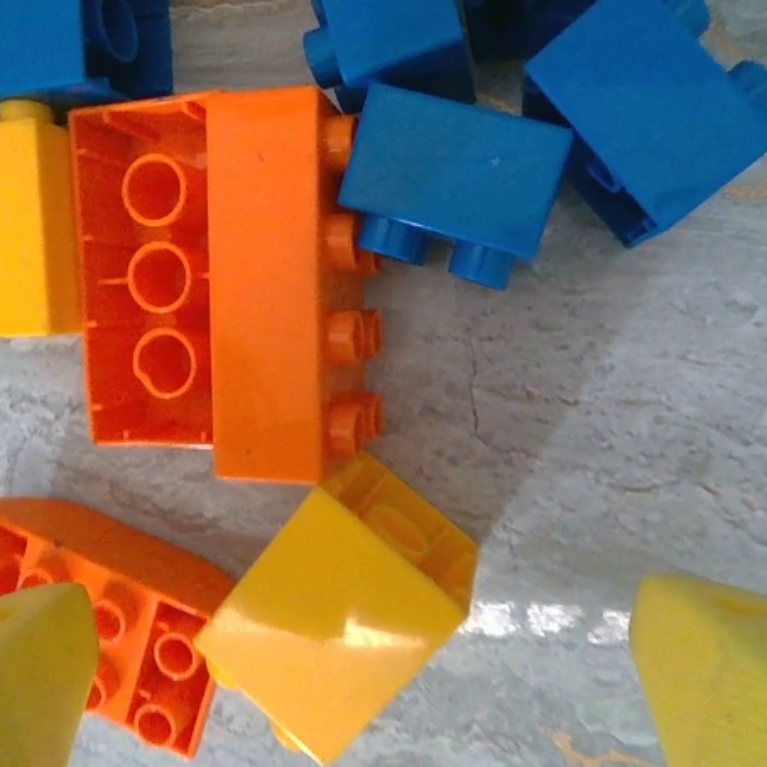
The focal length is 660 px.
Question: From the camera's view, the tilted yellow brick at (338, 632) is not on which side of the orange brick at (130, 634): left or right?
Answer: left

Question: Which sideways nudge to the tilted yellow brick at (338, 632) is the risky one with the orange brick at (130, 634) nearby, right or left from the camera's view?
Answer: left

